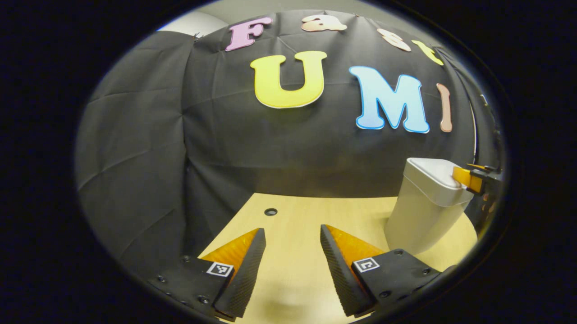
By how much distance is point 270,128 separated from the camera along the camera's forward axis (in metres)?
0.627

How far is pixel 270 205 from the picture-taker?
2.201ft

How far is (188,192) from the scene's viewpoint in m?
0.764

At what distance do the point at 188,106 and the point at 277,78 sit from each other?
1.966ft

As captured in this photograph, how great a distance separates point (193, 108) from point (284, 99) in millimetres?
578

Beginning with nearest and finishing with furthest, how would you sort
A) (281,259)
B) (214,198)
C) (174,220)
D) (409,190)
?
(409,190)
(281,259)
(174,220)
(214,198)

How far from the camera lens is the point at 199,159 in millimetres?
768

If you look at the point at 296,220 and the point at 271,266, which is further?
the point at 296,220

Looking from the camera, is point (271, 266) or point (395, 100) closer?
point (271, 266)

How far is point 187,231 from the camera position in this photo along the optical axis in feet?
2.232

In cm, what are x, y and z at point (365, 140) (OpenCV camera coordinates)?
(33.0, -12.7, 55.8)

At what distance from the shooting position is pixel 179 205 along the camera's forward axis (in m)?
0.660

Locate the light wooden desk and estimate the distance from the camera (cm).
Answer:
(297, 216), 58.5 cm

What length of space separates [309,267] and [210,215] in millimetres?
854

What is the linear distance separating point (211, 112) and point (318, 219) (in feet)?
2.648

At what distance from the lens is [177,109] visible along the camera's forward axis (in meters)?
0.630

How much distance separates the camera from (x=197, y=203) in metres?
0.834

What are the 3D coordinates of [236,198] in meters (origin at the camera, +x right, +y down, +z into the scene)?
(-0.308, 0.216, 0.789)

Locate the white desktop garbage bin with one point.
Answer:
(421, 211)
